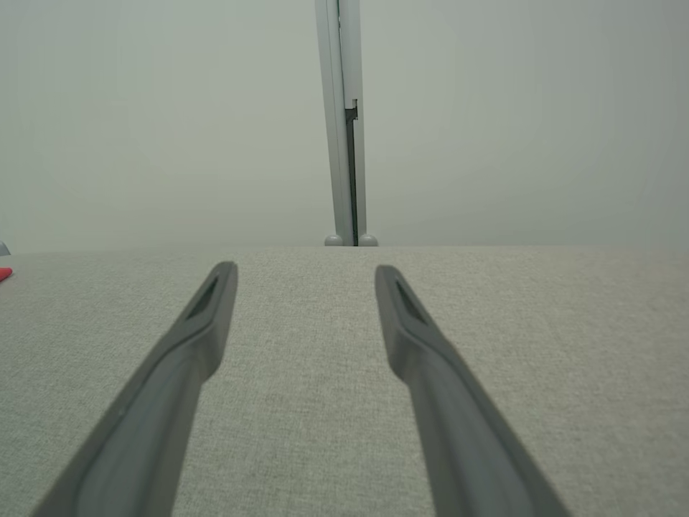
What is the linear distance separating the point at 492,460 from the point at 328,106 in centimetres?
63.2

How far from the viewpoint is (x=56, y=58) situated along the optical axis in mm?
621

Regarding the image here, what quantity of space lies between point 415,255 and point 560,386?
0.20m

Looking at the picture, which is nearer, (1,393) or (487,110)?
(1,393)

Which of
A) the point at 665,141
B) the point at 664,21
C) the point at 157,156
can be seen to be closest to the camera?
the point at 664,21

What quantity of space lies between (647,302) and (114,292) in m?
0.50

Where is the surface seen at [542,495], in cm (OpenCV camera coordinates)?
(2.9, 3.5, 5.3)

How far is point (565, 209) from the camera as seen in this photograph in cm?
64.3

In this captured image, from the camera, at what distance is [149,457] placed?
0.05 m

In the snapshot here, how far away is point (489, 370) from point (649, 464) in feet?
0.29

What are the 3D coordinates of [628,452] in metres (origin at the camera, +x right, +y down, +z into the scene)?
(0.148, 0.101, 0.190)

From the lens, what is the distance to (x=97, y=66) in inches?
24.44

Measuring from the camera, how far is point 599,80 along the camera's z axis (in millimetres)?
540

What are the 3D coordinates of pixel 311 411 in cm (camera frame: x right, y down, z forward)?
(-2.0, 9.5, 21.8)

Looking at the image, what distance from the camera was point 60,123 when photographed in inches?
27.06

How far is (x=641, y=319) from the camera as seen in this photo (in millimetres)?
279

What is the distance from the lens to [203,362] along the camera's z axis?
3.02 inches

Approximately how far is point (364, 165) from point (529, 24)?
314 millimetres

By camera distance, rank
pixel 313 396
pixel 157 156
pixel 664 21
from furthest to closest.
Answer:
pixel 157 156 → pixel 664 21 → pixel 313 396

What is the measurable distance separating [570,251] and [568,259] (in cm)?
2.4

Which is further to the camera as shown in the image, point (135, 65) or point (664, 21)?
point (135, 65)

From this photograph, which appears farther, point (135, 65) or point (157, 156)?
point (157, 156)

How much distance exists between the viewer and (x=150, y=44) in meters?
0.59
